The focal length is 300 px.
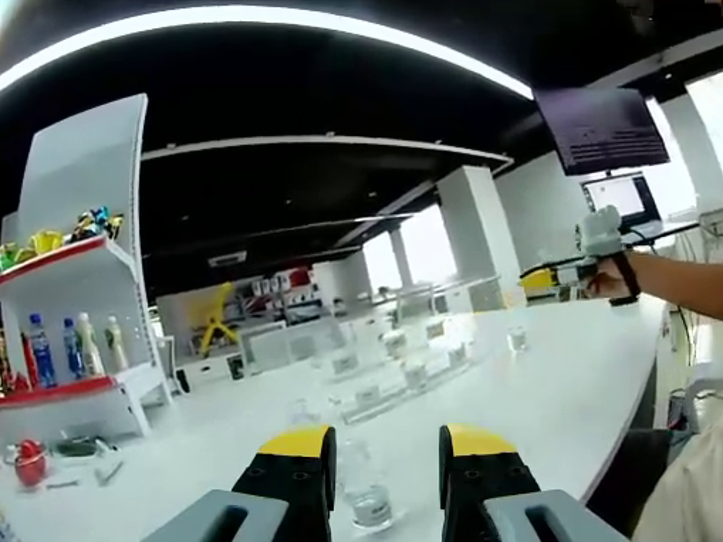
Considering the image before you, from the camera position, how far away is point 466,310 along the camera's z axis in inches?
136.30

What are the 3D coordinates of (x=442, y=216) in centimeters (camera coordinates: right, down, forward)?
(144.0, -99.0, 520.5)

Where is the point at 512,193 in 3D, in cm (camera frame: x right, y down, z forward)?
(285.9, -151.7, 512.9)

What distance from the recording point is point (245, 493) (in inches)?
2.40

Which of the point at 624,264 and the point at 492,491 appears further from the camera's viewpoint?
the point at 624,264

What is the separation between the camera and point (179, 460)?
16.14 inches

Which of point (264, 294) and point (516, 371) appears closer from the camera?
point (516, 371)

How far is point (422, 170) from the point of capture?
188.24 inches

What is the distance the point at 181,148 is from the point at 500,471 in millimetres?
3129

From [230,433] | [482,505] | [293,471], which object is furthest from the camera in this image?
[230,433]

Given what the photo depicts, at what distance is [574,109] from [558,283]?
0.898 meters

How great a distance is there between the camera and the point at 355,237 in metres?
6.011

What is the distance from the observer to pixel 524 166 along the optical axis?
15.643ft

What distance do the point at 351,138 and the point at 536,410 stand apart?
130.74 inches

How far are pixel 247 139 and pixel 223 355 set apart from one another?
80.49 inches

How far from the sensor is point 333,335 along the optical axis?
1426 millimetres

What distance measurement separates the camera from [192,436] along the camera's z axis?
537mm

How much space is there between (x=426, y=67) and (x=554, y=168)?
324.0cm

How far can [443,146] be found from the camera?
3.875m

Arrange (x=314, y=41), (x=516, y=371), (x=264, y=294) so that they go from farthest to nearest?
(x=264, y=294)
(x=314, y=41)
(x=516, y=371)

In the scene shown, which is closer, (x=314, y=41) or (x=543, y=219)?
(x=314, y=41)

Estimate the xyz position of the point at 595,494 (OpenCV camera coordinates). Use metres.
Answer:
(0.211, 0.206, 0.151)

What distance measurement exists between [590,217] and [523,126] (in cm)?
459.8
